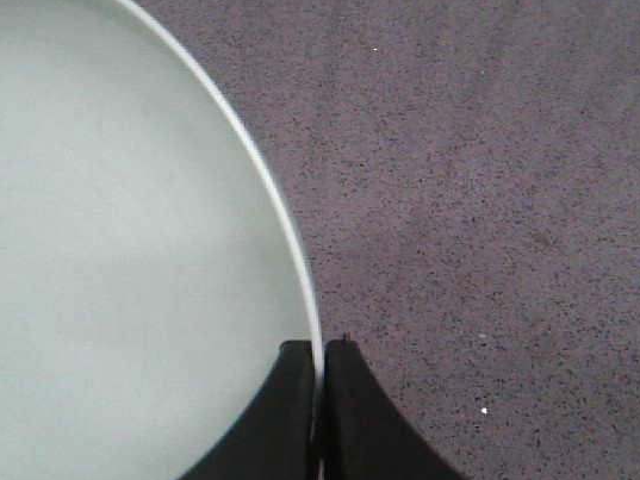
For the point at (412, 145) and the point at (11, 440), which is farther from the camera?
point at (412, 145)
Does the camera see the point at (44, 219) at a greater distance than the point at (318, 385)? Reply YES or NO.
YES
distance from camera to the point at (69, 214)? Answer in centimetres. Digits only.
14.8
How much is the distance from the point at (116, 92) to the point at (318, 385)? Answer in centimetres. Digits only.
8.4
